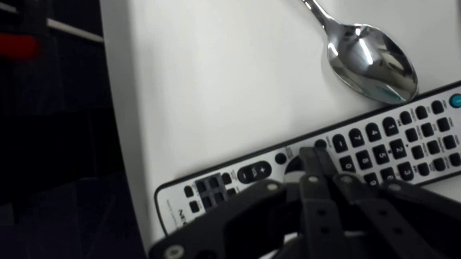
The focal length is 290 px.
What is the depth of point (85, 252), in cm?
124.6
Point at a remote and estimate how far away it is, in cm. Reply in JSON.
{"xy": [360, 143], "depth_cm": 17.3}
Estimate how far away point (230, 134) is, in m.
0.20
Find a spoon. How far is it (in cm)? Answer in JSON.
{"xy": [372, 63], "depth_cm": 16.3}
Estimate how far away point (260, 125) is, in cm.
20.0
